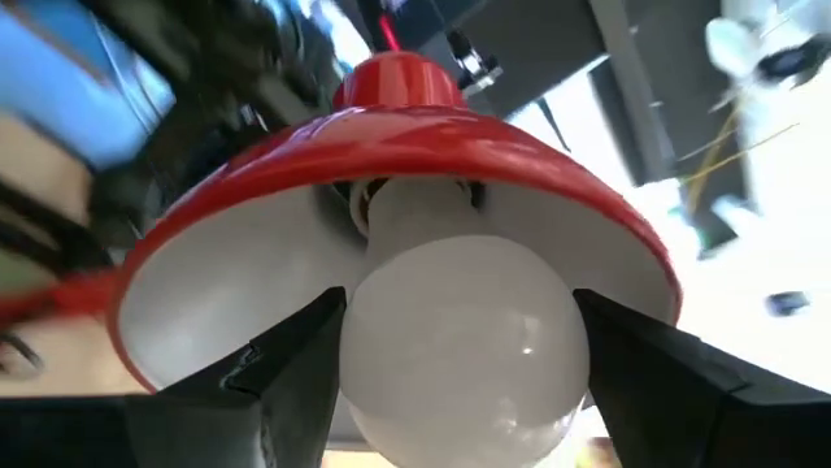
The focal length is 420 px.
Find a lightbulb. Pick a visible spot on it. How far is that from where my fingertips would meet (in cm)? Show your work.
Where the fingertips would meet: pixel (464, 307), depth ~ 10.9 cm
Lightbulb: pixel (465, 346), depth ~ 8.5 cm
Ahead = object depth - fingertip depth = 8.5 - 10.9 = -2.4 cm
Right of the fingertips ~ -0.2 cm
Down from the fingertips ~ 0.4 cm
Distance = sqrt(ahead**2 + right**2 + down**2) = sqrt((-2.4)**2 + (-0.2)**2 + 0.4**2) = 2.4 cm
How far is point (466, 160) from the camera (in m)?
0.085
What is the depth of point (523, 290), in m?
0.089
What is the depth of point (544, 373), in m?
0.084
